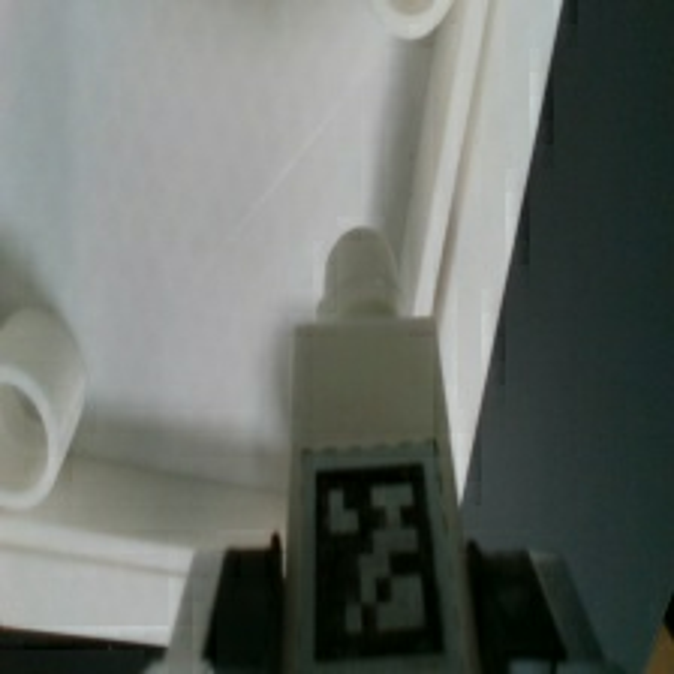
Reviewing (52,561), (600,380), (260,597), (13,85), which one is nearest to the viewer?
(260,597)

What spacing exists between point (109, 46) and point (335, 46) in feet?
0.248

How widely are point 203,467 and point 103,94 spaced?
3.55 inches

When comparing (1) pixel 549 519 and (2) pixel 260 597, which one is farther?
(1) pixel 549 519

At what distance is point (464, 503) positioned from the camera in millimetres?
225

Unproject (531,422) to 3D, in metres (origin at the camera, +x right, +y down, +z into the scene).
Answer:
(0.087, 0.023, 0.218)

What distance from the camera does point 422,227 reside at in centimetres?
16.7

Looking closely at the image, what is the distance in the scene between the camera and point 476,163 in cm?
15.7

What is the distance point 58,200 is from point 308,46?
9.4 cm

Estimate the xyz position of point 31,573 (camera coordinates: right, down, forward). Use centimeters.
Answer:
(-11.6, 5.1, 17.7)

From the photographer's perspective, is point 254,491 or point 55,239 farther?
point 254,491

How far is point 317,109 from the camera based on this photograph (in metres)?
0.172

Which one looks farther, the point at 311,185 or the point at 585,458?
the point at 585,458

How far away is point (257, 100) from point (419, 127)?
0.060 meters

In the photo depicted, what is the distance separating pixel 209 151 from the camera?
0.564 ft

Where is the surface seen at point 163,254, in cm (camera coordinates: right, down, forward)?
(-6.7, -1.6, 17.9)

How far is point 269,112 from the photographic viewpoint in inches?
6.73

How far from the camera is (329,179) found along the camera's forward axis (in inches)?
7.05

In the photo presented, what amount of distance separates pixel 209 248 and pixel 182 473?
58mm

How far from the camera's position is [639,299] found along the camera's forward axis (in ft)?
0.684

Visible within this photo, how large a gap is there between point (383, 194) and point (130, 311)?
0.100m

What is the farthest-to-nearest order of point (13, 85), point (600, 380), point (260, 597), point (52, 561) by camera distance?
1. point (600, 380)
2. point (52, 561)
3. point (13, 85)
4. point (260, 597)

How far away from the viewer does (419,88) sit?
0.568 ft
